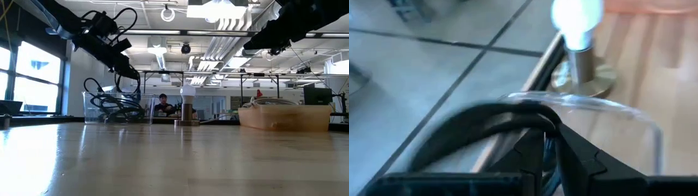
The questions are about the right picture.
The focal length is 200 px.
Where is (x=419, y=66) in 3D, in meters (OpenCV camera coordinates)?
(-1.119, -0.343, 2.229)

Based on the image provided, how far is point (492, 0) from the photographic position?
112.72 inches

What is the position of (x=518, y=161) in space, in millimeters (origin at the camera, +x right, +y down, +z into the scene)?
(-1, 21, 65)

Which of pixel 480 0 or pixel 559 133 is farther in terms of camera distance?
pixel 480 0

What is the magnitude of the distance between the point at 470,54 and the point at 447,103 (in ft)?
2.055

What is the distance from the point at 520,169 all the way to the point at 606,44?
379 millimetres

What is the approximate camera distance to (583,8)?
23.0cm

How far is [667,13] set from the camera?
380 millimetres

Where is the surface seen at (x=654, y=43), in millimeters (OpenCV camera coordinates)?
(234, -98, 348)

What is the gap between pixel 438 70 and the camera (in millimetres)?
2085

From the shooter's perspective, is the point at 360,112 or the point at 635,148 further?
the point at 360,112

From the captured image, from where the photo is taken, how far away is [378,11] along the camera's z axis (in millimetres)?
3653

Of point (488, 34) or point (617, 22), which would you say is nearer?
point (617, 22)

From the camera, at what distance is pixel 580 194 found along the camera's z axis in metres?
0.067

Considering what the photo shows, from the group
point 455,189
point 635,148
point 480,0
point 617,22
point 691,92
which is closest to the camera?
point 455,189

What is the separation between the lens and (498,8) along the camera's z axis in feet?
8.754

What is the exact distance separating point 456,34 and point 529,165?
267.1cm

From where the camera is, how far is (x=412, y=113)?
69.59 inches

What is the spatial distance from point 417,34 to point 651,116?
3.117 metres

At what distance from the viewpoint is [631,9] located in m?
0.412

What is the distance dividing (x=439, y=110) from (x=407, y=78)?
742mm

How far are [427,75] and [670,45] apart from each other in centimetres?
213.2

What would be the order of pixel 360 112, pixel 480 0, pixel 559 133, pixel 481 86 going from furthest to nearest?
pixel 480 0 → pixel 360 112 → pixel 481 86 → pixel 559 133
